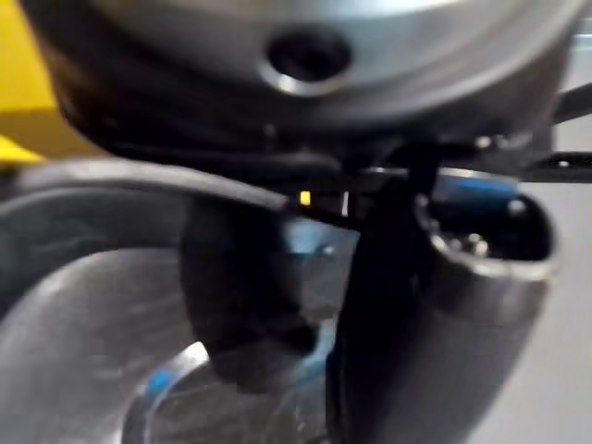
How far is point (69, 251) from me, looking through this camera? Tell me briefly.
The depth of point (69, 251) is 2.7 inches.
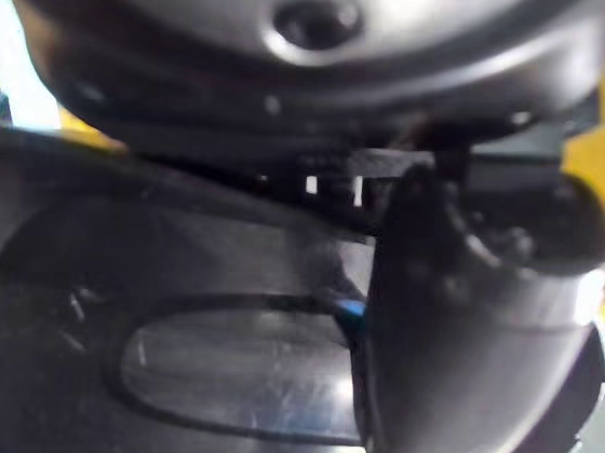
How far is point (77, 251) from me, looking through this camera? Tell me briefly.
The depth of point (77, 251) is 2.8 inches.
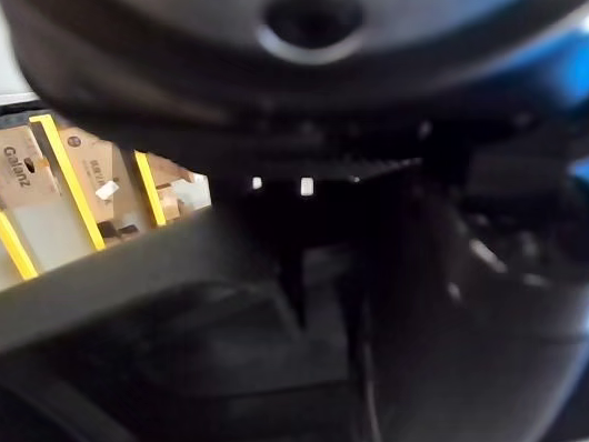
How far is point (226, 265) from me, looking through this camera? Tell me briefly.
The depth of point (226, 265) is 2.7 inches.
